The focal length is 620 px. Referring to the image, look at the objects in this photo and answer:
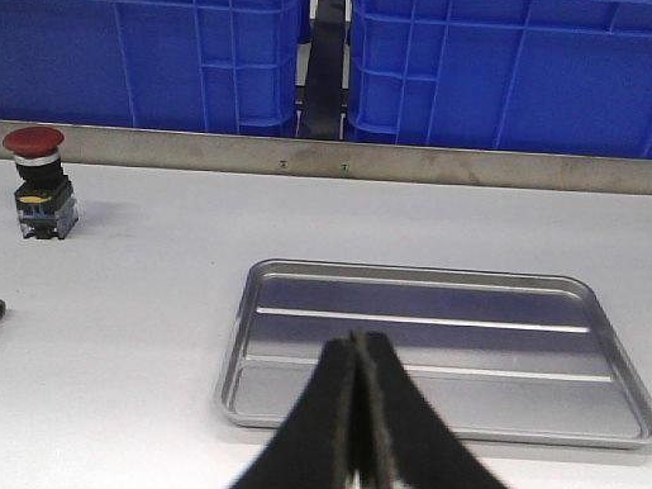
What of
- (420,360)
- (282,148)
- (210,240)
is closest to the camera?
(420,360)

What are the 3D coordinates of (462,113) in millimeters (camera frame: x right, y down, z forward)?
(123, -118, 553)

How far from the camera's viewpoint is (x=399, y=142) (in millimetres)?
575

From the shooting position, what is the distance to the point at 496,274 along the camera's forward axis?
1.458 feet

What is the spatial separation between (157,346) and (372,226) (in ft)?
0.674

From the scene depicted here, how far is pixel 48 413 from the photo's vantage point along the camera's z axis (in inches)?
13.16

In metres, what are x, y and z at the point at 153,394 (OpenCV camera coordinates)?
(-0.093, 0.081, 0.347)

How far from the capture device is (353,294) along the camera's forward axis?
1.403 ft

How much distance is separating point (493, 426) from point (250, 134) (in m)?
0.350

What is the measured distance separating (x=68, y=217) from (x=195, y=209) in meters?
0.095

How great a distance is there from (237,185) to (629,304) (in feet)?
1.087

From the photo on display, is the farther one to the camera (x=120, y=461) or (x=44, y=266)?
(x=44, y=266)

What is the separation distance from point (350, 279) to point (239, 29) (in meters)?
0.231

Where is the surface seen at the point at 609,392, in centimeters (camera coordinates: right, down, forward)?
(16.2, 8.4, 35.7)

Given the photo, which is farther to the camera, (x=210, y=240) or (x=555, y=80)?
(x=555, y=80)

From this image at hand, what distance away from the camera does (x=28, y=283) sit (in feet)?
1.401

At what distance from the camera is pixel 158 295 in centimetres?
42.1

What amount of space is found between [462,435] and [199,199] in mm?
306

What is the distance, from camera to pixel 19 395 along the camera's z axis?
34.4 centimetres

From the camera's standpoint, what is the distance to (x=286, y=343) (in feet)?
1.256

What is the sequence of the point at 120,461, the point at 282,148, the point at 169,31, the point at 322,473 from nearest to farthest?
the point at 322,473 → the point at 120,461 → the point at 169,31 → the point at 282,148

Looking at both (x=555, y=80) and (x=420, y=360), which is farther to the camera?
(x=555, y=80)

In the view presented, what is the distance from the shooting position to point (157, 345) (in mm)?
381
